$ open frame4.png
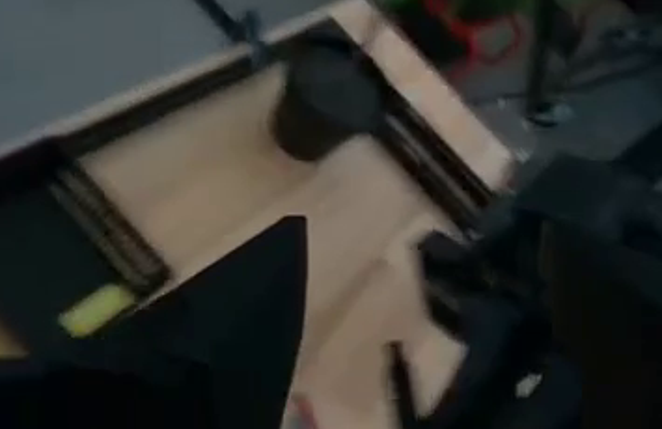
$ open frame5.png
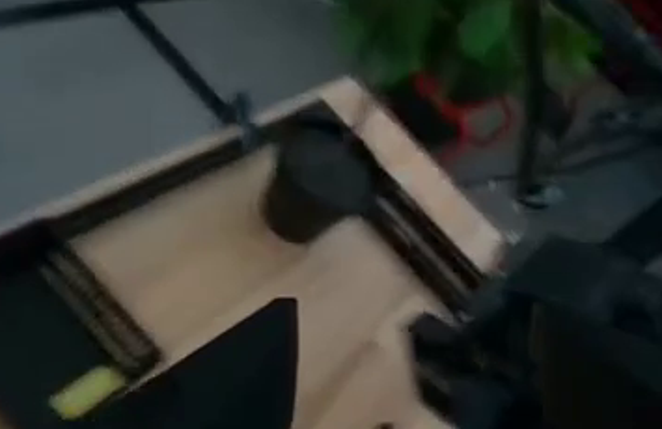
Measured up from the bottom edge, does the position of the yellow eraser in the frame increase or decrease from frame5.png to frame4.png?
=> Increase
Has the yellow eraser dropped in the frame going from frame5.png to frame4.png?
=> No
